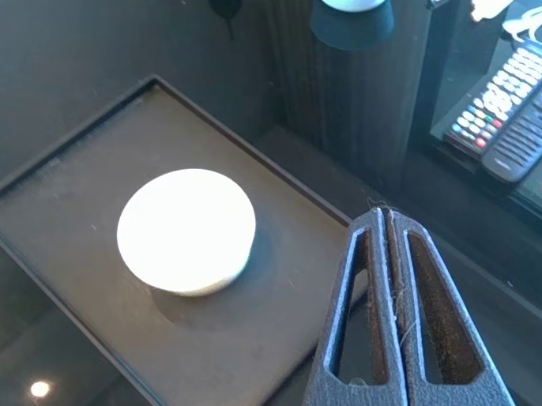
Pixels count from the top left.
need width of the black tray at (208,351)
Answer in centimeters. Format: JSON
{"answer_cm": 24}
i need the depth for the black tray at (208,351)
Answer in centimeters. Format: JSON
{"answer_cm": 46}
